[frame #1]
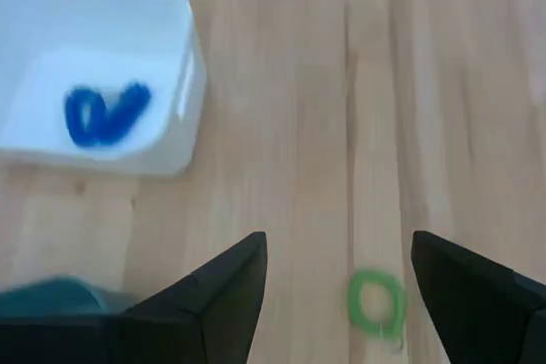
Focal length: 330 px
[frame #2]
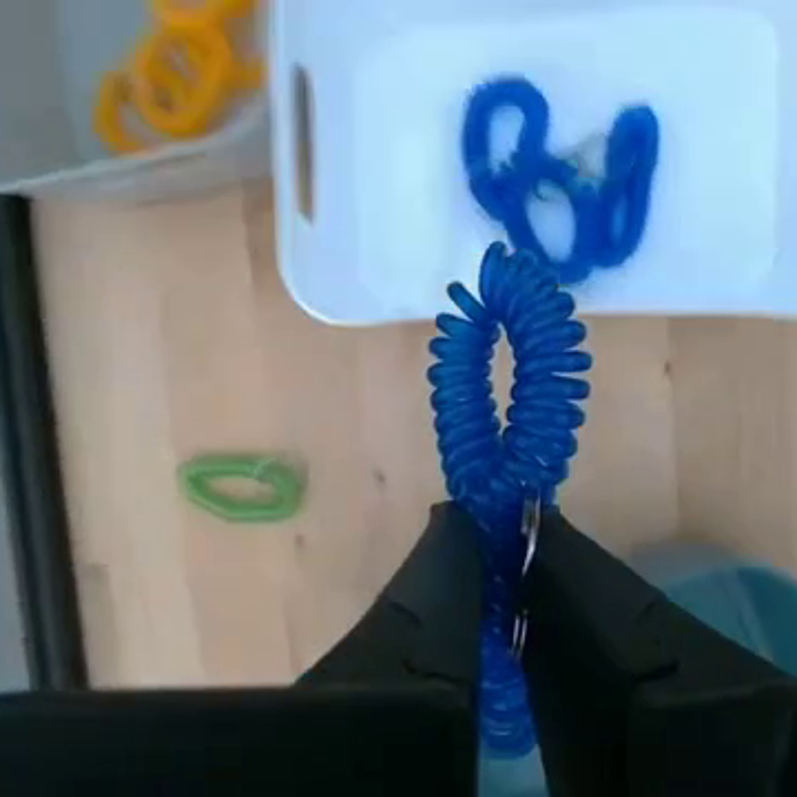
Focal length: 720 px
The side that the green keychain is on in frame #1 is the right.
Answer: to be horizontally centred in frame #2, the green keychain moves right.
